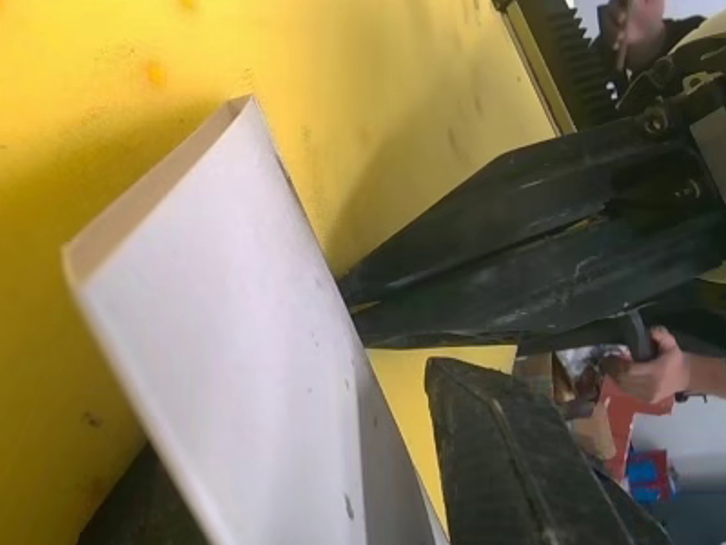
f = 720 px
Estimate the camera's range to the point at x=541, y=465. 67 mm
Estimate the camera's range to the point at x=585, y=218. 125 mm
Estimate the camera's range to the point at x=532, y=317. 119 mm
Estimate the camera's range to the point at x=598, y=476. 74 mm
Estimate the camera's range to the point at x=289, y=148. 113 mm
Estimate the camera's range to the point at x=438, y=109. 183 mm
